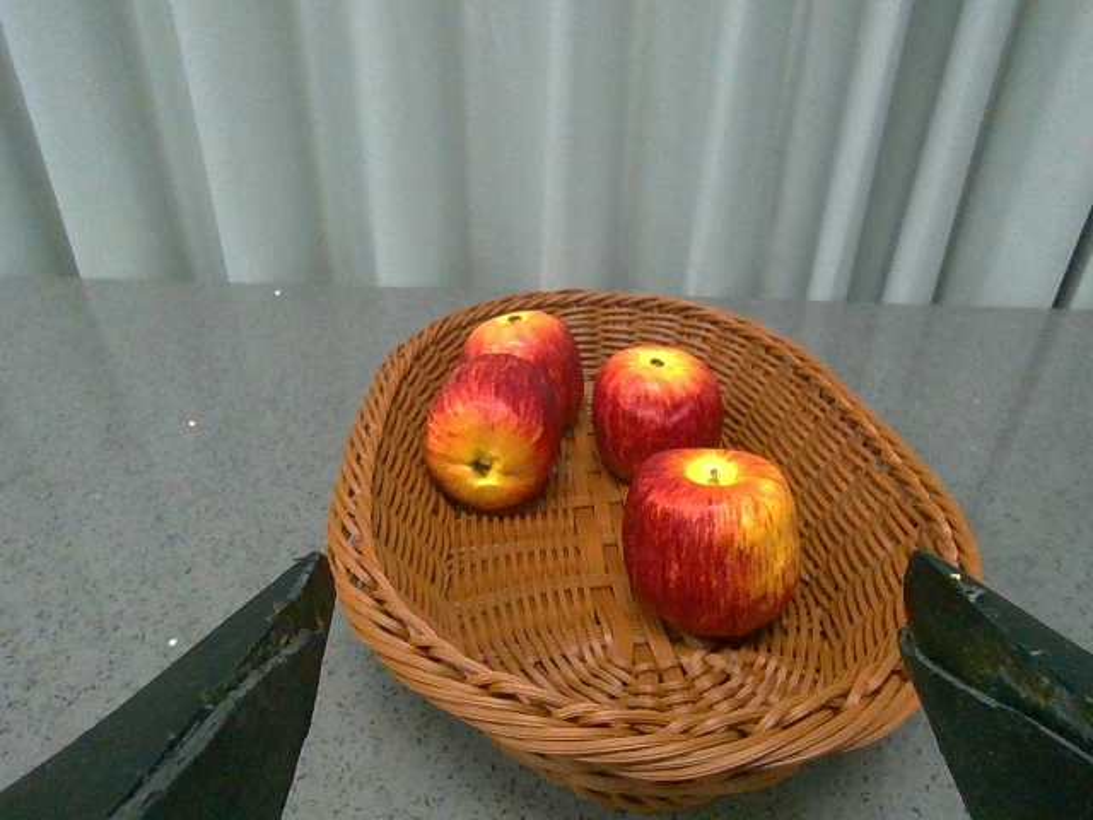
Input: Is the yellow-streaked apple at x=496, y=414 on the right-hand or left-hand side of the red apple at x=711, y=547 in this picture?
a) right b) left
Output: b
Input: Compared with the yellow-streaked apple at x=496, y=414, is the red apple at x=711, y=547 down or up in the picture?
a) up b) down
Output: b
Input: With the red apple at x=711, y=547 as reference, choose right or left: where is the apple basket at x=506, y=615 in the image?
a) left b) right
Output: a
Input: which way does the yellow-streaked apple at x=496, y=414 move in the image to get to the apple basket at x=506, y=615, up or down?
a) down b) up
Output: a
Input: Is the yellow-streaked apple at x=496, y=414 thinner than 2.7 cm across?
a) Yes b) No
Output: b
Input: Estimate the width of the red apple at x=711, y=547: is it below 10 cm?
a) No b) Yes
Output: b
